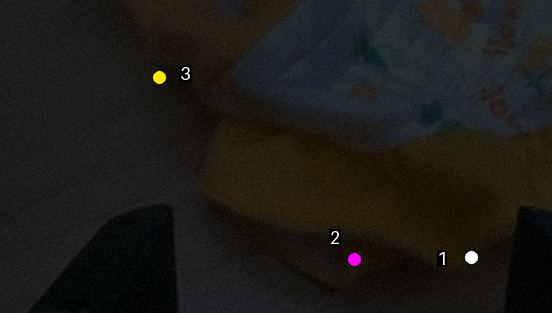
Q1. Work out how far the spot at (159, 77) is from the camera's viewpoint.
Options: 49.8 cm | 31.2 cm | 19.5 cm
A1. 19.5 cm

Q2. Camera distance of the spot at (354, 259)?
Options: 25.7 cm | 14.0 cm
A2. 14.0 cm

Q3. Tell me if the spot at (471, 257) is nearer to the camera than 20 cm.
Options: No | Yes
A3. Yes

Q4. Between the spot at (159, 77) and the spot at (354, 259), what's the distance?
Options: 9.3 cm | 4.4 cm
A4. 9.3 cm

